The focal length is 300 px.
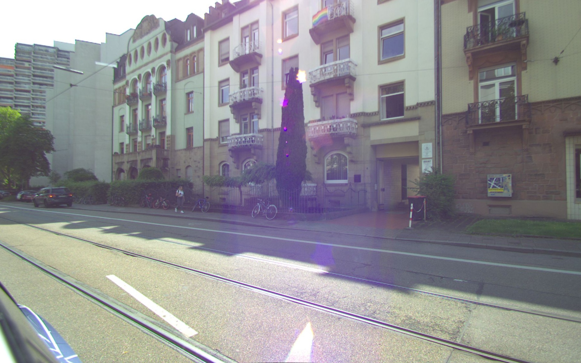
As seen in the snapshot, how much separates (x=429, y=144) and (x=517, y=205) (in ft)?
15.4

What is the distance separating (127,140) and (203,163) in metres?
14.9

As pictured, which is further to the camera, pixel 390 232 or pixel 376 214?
pixel 376 214

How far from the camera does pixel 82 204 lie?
30.1m

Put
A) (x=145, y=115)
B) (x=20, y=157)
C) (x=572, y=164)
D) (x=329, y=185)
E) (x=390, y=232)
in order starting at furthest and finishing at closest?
(x=20, y=157)
(x=145, y=115)
(x=329, y=185)
(x=572, y=164)
(x=390, y=232)

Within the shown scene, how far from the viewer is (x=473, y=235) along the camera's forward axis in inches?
377

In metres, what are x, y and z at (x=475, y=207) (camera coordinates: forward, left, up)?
(14.65, -9.21, -1.27)

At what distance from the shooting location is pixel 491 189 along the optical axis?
553 inches

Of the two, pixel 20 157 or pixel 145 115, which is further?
pixel 20 157

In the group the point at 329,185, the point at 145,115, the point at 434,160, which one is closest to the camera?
the point at 434,160

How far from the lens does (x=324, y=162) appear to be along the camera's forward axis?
19.9 m

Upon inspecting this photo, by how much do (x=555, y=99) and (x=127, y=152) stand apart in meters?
38.7

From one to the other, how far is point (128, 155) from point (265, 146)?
18626mm

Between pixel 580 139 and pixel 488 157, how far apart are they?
3.19 metres

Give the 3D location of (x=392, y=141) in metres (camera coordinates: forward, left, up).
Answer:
(16.99, -6.02, 2.16)

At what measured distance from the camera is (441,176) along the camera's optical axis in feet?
45.8

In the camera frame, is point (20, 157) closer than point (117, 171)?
No

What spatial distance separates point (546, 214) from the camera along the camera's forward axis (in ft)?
42.8

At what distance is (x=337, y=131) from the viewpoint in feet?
58.8

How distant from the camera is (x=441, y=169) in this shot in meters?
15.2

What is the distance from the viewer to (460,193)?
1508 cm

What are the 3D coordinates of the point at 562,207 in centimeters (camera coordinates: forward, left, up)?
(1271, -1164, -110)

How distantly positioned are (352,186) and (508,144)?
790 centimetres
